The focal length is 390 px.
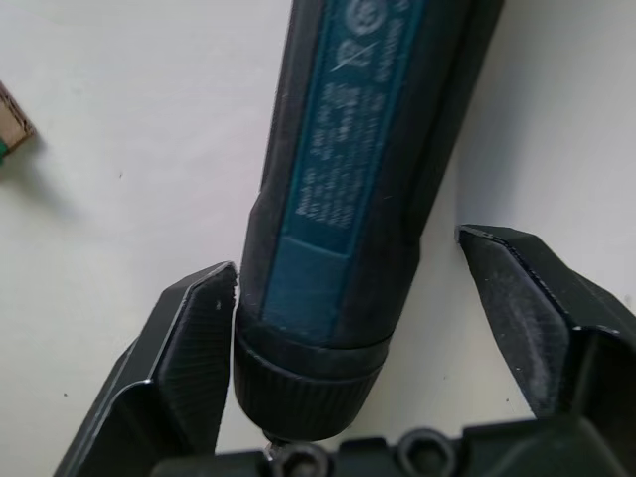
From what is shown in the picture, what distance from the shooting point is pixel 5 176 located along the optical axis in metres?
0.12

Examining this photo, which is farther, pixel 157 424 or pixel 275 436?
pixel 275 436

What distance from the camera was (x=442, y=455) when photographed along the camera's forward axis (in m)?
0.06

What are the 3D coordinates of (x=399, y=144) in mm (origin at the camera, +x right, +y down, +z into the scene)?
(14, -15, 66)

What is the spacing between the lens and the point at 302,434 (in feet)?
0.30

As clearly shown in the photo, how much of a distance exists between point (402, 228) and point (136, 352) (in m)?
0.05

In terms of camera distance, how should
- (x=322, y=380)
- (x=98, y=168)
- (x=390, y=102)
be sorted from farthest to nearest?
(x=98, y=168) > (x=322, y=380) > (x=390, y=102)

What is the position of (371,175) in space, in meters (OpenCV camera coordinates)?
(0.009, -0.010, 0.067)

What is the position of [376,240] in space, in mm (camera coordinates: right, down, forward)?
(11, 1, 72)

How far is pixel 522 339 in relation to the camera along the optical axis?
7.3 cm

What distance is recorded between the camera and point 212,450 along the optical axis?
7.9cm

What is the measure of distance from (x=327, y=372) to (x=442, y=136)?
53 mm

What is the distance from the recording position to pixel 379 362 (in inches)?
3.55

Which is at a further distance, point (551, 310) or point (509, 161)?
point (509, 161)

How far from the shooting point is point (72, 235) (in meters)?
0.12

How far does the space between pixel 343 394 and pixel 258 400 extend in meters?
0.02

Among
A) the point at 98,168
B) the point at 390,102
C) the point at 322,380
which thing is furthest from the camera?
the point at 98,168

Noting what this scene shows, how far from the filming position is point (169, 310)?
7.5cm

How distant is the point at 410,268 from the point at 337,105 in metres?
0.04

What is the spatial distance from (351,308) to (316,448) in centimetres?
2.6

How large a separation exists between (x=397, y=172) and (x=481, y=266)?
0.121 ft

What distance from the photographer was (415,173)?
0.07 m

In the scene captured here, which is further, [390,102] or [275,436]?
[275,436]
